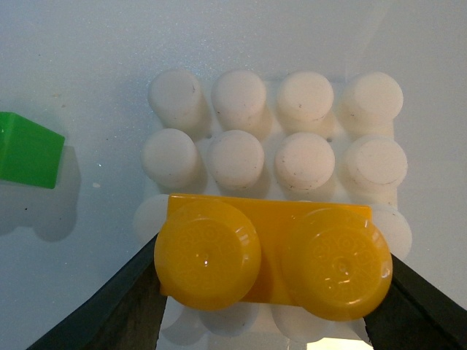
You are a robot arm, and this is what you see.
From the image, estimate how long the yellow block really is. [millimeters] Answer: 57 millimetres
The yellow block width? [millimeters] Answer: 28 millimetres
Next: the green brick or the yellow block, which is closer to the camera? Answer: The yellow block
